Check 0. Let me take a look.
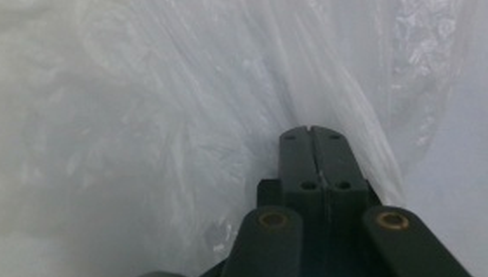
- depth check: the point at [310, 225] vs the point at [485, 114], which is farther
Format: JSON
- {"result": "point at [485, 114]"}
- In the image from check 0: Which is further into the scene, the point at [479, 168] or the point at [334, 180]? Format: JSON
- {"result": "point at [479, 168]"}
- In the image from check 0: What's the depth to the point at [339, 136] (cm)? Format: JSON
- {"result_cm": 10.6}
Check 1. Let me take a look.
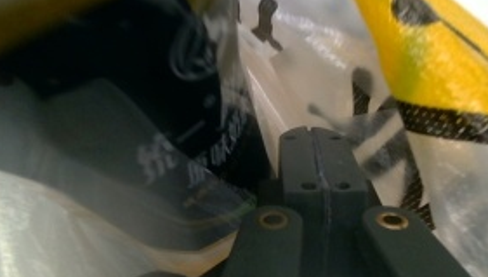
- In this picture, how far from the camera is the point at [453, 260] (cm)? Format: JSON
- {"result_cm": 5.8}
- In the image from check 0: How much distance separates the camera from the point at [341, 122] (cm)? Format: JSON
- {"result_cm": 12.3}
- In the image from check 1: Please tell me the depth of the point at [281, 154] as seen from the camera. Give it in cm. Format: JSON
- {"result_cm": 9.6}
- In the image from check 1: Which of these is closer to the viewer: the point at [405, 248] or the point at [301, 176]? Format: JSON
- {"result": "point at [405, 248]"}
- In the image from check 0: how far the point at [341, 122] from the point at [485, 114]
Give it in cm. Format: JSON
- {"result_cm": 5.3}
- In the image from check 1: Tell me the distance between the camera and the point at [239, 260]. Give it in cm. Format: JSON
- {"result_cm": 6.1}
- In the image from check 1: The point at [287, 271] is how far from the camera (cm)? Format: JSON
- {"result_cm": 5.8}
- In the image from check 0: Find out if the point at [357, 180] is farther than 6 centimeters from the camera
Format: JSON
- {"result": true}
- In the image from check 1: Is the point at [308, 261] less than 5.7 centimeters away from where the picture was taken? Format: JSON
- {"result": false}
